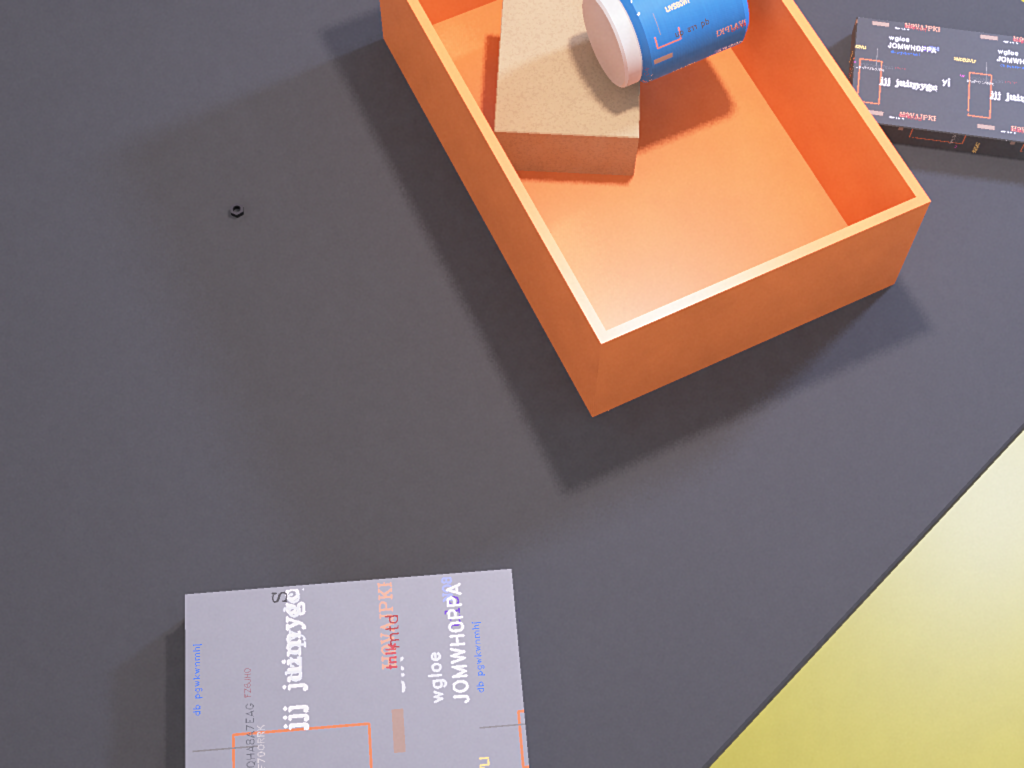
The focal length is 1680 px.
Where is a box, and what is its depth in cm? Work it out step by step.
Position in the image: (560, 95)
Edge pixels: (497, 83), (639, 89)
Size in the image = √((639 − 497)² + (89 − 83)²) = 142 px
True size ≈ 10.9 cm
Distance from the camera = focal length × true size / size in the image = 1680 × 10.9 / 142 = 129.0 cm
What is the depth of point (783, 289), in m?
1.19
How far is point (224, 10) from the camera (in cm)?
139.4
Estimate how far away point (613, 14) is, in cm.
122.7
